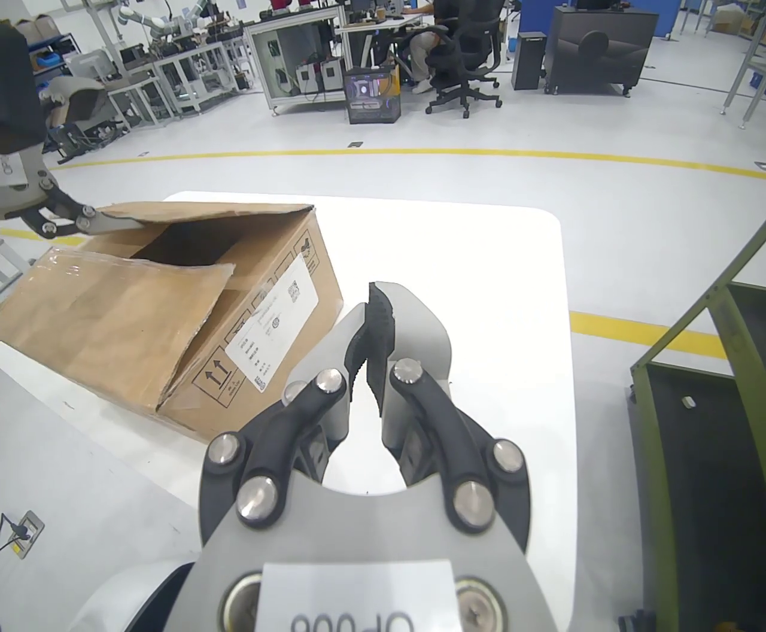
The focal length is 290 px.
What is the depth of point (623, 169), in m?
1.59
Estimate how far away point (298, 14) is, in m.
2.54
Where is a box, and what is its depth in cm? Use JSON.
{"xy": [139, 316], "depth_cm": 21.8}
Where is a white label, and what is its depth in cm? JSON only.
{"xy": [259, 348], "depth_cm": 26.9}
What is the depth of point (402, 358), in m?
0.10
